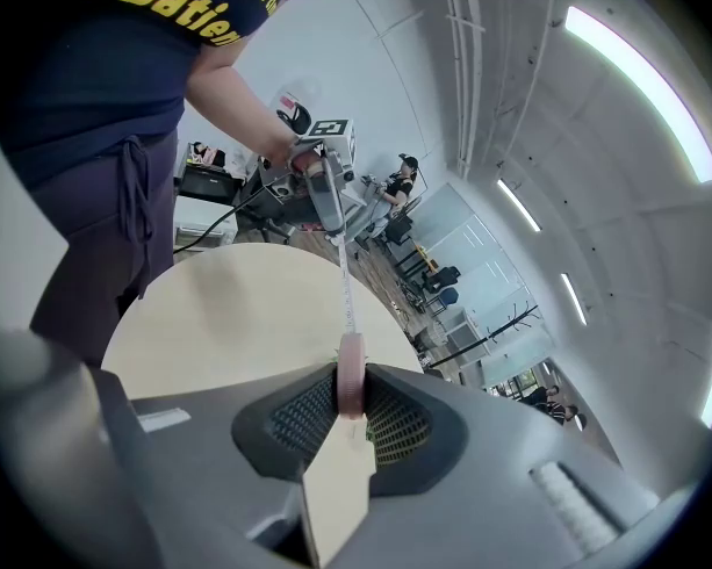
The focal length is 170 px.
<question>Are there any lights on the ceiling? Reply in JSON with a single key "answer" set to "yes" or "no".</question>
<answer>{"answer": "yes"}</answer>
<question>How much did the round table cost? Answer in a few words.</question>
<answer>Can't tell from the photo.</answer>
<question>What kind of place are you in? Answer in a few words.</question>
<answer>An indoor office or workshop</answer>
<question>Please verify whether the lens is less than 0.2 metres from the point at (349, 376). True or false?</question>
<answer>True.</answer>
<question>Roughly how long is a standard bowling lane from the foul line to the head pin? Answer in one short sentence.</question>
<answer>It is about 18 metres (60 feet) long.</answer>
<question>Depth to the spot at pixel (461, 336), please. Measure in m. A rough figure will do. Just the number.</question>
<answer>3.9</answer>
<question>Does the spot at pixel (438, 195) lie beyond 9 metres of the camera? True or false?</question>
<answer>False.</answer>
